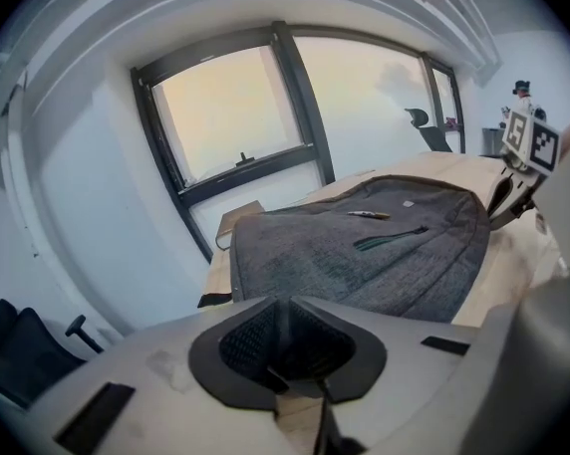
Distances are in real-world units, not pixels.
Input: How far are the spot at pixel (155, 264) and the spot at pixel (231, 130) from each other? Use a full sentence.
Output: The distance of the spot at pixel (155, 264) from the spot at pixel (231, 130) is about 818mm.
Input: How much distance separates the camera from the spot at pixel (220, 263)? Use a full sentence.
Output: Seen from the camera, the spot at pixel (220, 263) lies at a depth of 344mm.
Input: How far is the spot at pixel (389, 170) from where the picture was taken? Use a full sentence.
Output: The camera's distance to the spot at pixel (389, 170) comes out to 573mm.
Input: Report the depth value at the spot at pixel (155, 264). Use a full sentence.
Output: In this image, the depth of the spot at pixel (155, 264) is roughly 591mm.
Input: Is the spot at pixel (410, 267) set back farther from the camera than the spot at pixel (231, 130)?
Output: no
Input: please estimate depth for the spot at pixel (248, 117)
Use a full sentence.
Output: By my estimate, the spot at pixel (248, 117) is 736mm from the camera.
